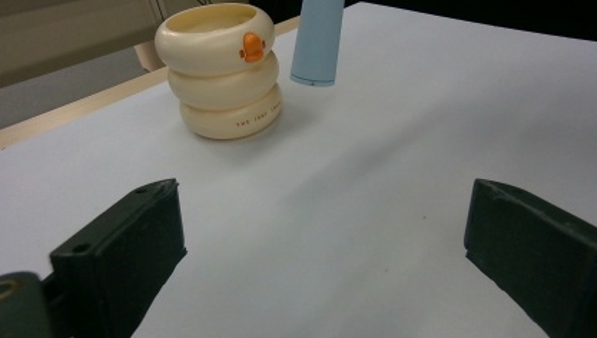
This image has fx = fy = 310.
What's the z-distance of the point at (265, 225) from the camera? Measure in m. Tell me briefly. -> I'd estimate 0.227m.
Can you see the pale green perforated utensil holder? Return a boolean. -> false
